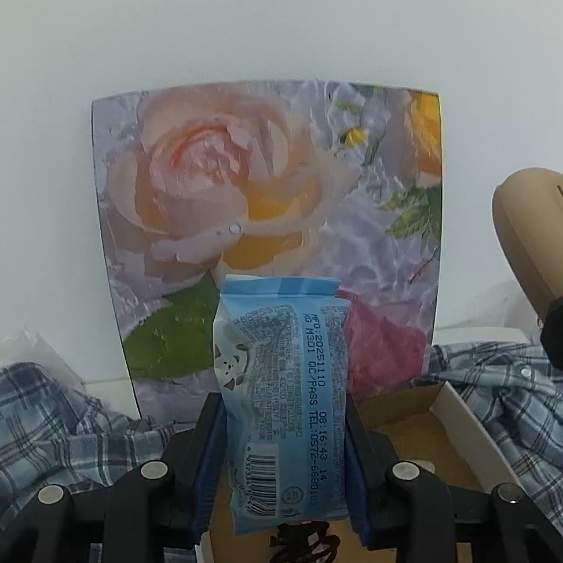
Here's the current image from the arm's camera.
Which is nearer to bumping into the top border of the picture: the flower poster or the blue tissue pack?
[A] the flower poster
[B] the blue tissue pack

A

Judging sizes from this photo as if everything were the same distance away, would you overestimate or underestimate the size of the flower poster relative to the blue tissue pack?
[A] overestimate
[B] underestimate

B

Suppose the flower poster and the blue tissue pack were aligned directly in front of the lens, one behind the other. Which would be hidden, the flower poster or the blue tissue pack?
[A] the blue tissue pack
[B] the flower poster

B

